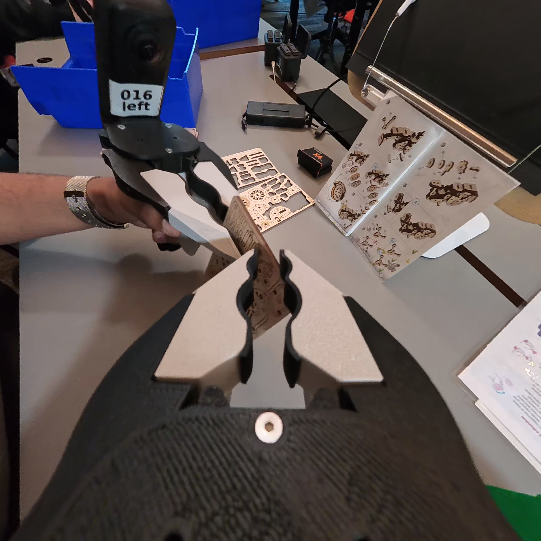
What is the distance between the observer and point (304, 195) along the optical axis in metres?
0.395

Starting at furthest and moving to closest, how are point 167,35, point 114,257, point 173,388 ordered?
point 114,257, point 167,35, point 173,388

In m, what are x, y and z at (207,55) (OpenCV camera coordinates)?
(-0.183, -0.620, 0.655)

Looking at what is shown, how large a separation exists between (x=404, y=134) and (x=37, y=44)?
3.356 ft

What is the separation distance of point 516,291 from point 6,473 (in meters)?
0.622

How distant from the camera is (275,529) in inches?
1.47

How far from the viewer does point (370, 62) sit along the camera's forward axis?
0.981ft

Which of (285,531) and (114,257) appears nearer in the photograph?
(285,531)

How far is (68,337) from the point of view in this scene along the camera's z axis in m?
0.266

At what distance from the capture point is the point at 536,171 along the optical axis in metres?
0.204

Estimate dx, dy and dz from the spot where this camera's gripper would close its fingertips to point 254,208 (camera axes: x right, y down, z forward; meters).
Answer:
(-0.026, -0.089, 0.224)

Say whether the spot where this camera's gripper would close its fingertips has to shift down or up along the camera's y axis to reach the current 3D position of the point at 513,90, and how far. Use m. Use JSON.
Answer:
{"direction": "up", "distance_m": 0.150}

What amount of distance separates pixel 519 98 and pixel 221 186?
0.918 ft

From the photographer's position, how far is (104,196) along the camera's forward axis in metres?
0.232

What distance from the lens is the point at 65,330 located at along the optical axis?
0.884 ft

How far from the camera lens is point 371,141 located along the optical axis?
0.289 metres

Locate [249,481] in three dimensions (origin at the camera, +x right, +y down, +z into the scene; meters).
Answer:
(-0.004, 0.039, 0.042)

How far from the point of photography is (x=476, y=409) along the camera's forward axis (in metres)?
0.247

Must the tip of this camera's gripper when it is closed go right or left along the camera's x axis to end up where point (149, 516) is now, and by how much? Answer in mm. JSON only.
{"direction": "left", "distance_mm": 20}

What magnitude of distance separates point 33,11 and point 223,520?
1.164 metres

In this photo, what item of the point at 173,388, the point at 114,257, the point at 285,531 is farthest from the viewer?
the point at 114,257

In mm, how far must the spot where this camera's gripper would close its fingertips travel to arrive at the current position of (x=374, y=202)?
222

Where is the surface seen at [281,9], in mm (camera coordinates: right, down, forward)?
(153, -3586, 3121)

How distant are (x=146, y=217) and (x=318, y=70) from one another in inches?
28.58

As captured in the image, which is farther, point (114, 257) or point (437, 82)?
point (114, 257)

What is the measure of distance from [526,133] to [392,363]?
28.3 centimetres
